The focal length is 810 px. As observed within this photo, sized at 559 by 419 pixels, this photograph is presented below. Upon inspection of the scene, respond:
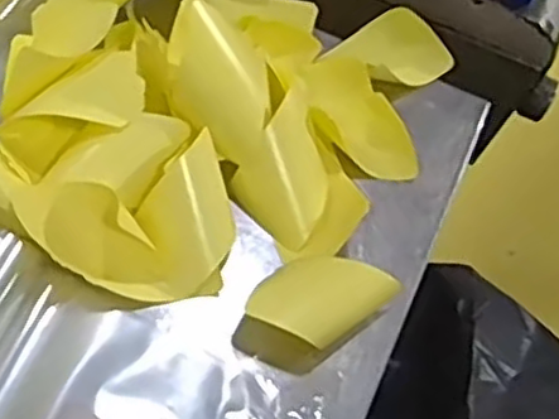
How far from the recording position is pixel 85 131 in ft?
2.235

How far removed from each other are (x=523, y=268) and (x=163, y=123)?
1.452 metres

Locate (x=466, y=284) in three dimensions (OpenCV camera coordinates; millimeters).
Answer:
(236, 98, 1091)

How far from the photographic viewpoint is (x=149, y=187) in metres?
0.669

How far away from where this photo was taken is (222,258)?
685 millimetres

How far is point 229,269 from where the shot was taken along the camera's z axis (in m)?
0.686

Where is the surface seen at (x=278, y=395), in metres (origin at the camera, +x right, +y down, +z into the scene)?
(-0.002, 0.148, 0.647)

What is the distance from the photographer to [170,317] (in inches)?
26.02

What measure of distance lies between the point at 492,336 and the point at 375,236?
1.236 feet

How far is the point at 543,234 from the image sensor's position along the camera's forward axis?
6.567 ft

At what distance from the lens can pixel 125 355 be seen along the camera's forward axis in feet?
2.086

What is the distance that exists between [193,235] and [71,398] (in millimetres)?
168

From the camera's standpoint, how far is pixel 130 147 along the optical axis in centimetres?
66.9

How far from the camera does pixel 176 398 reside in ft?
2.067

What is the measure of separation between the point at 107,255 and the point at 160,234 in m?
0.049

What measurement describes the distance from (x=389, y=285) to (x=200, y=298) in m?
0.154

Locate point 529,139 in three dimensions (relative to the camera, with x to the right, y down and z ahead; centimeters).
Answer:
(57.2, -16.1, 200.9)

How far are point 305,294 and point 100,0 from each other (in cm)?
32.8
